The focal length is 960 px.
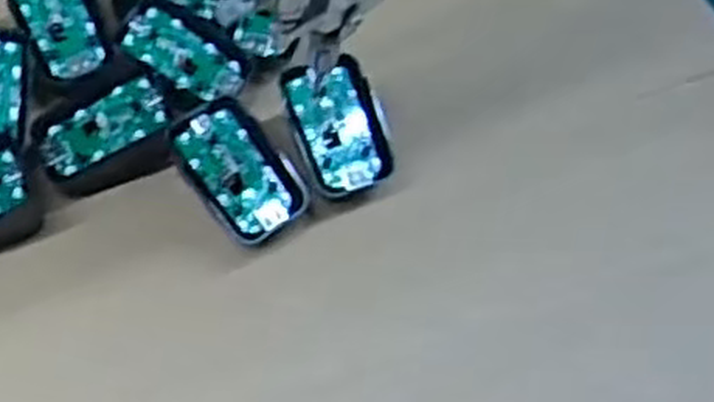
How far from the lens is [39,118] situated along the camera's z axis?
1.541 feet

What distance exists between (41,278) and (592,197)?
0.282 metres

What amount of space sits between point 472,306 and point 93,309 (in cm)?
18.3

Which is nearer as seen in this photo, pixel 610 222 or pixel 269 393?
pixel 269 393

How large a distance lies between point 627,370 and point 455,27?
20.7 cm

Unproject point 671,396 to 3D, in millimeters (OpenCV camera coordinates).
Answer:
(142, 89, 458)

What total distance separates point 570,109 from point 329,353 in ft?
0.621

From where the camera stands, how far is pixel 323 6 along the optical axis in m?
0.369

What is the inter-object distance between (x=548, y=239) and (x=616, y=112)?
0.083 metres

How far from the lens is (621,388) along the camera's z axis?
0.459 meters

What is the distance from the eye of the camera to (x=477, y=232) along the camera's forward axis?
494 mm

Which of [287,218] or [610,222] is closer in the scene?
[287,218]

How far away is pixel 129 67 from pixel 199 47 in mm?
39

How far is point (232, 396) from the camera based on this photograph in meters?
0.438

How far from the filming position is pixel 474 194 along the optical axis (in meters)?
0.501

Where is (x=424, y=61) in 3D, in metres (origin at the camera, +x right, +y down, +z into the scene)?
(0.037, -0.077, 0.535)

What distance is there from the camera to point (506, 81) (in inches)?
20.96

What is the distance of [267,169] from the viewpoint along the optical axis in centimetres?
46.4

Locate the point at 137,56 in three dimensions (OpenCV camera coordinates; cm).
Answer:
(-11.2, -7.4, 48.1)

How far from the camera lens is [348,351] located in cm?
45.7
